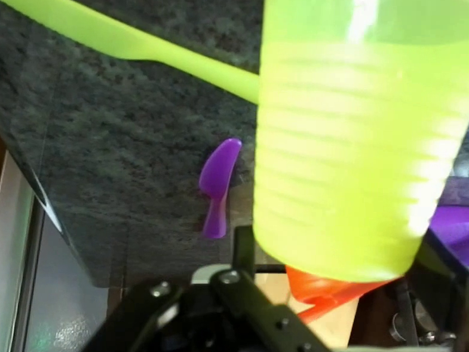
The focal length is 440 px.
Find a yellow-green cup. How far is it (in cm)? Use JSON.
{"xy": [377, 51], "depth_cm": 11.0}
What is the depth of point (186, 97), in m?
0.237
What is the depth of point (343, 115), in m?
0.118
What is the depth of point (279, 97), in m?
0.128
